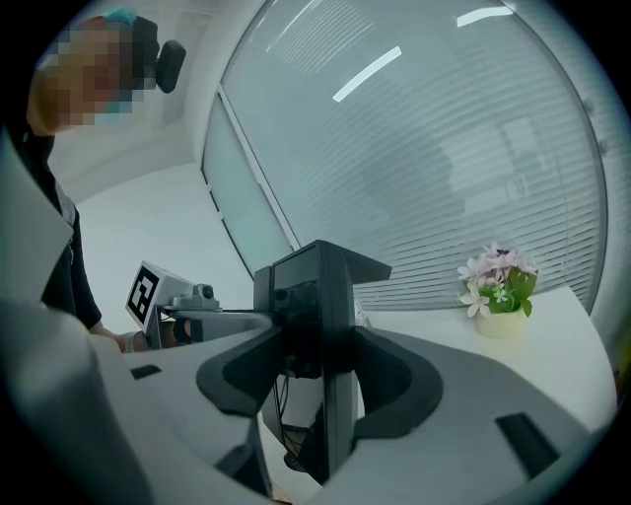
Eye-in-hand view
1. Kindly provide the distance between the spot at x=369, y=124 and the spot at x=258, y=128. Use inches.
20.6
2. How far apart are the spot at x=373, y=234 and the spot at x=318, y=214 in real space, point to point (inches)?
8.7
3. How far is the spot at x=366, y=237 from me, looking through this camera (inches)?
19.1
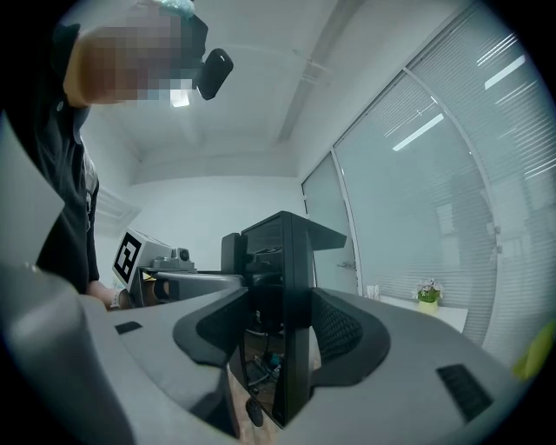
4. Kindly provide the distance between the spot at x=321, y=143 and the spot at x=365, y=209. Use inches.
41.7
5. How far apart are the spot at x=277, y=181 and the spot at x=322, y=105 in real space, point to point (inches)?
53.8
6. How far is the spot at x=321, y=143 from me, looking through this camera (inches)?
60.7
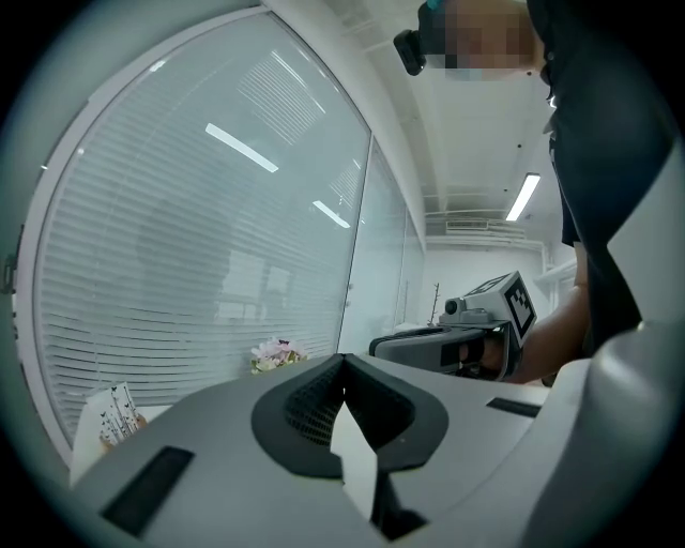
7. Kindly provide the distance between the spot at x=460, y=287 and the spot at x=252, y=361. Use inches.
152.1
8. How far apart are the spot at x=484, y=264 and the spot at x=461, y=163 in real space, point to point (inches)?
88.3
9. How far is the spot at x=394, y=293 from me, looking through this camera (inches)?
63.1
